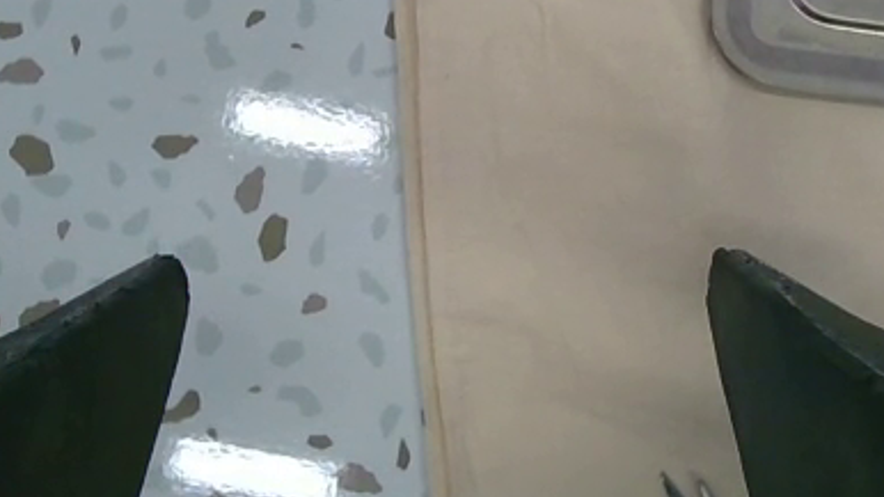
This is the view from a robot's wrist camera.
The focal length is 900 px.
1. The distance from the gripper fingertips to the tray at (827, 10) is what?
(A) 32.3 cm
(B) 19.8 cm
(A)
